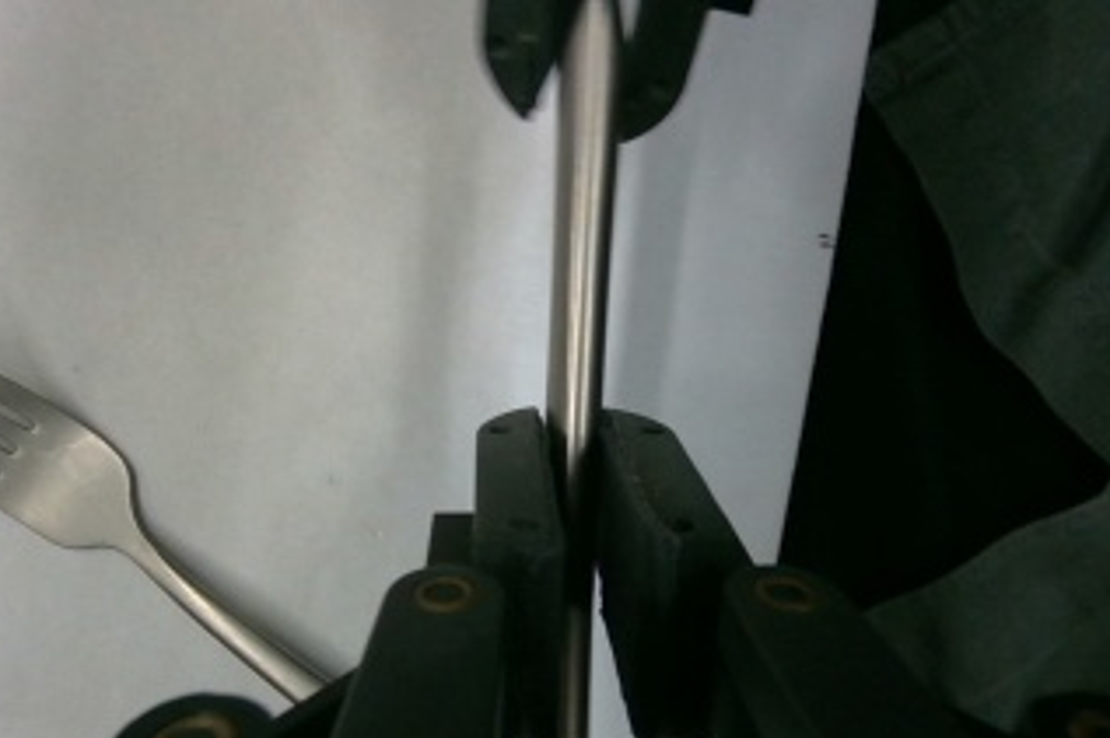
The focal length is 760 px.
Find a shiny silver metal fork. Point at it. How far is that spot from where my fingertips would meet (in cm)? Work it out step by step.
Where the fingertips would meet: at (572, 470), depth ≈ 11.4 cm
Shiny silver metal fork: at (15, 452), depth ≈ 15.2 cm
Forward = object depth - fingertip depth = 15.2 - 11.4 = 3.8 cm
Right of the fingertips ≈ -10.8 cm
Down from the fingertips ≈ -0.1 cm
Total distance = sqrt(forward^2 + right^2 + down^2) = sqrt(3.8^2 + (-10.8)^2 + (-0.1)^2) = 11.4 cm
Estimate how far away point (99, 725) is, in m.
0.15
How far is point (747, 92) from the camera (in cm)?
14.9
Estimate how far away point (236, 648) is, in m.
0.15
